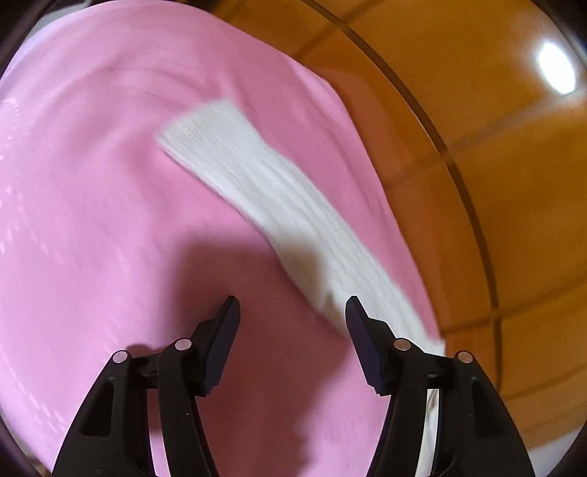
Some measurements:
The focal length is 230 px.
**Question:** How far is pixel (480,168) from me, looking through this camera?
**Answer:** Depth: 26.2 cm.

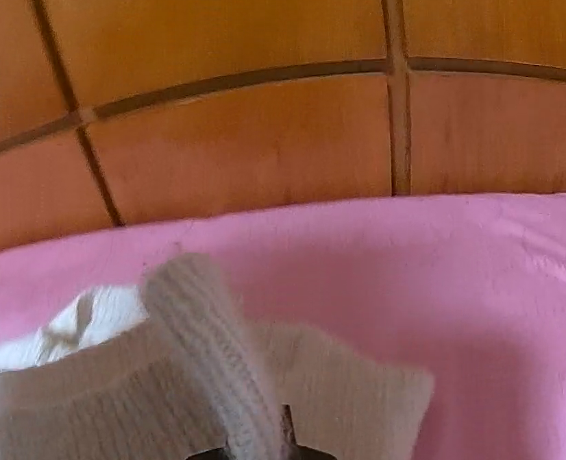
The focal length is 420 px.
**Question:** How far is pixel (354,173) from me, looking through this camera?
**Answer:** Depth: 54.0 cm.

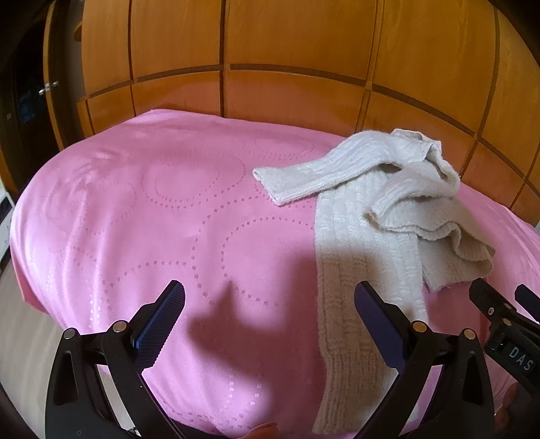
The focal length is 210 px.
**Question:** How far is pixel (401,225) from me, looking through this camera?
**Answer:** Depth: 19.5 cm.

